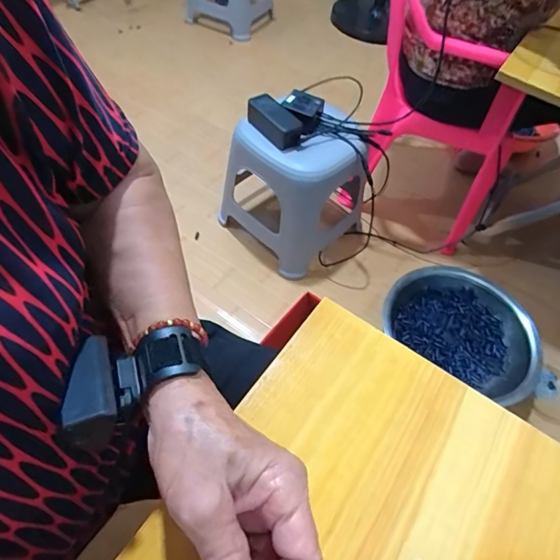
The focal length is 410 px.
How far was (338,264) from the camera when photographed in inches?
42.01

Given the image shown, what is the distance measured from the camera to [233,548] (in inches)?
8.43

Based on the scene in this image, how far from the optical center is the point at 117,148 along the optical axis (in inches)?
11.42

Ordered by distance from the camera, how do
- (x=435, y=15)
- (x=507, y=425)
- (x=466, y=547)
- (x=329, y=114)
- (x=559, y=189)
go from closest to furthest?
(x=466, y=547), (x=507, y=425), (x=435, y=15), (x=329, y=114), (x=559, y=189)

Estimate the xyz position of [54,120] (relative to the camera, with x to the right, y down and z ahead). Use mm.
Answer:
(-130, -92, 236)

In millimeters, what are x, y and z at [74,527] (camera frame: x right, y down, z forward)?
(-159, 192, 317)

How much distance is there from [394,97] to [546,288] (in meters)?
0.633

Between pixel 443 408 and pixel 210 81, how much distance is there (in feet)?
5.913

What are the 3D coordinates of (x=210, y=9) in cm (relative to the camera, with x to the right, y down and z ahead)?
(-28.8, -111.7, 168.5)

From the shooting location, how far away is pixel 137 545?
28.5 cm

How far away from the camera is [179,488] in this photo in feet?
0.702

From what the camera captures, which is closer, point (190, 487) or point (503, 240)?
point (190, 487)

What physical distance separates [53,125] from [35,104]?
17mm

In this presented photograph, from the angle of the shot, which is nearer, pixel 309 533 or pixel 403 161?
pixel 309 533

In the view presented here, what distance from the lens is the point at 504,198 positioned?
1.286 metres

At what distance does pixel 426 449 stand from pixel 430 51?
0.794 m

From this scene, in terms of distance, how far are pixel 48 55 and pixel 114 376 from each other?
0.610ft

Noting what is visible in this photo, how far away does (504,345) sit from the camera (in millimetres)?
925

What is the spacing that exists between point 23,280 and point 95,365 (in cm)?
7.0

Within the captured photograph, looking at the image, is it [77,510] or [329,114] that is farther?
[329,114]

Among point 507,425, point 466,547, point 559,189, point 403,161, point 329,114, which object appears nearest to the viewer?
point 466,547

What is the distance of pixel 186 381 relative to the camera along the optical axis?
248 millimetres

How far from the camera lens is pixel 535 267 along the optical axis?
44.65 inches
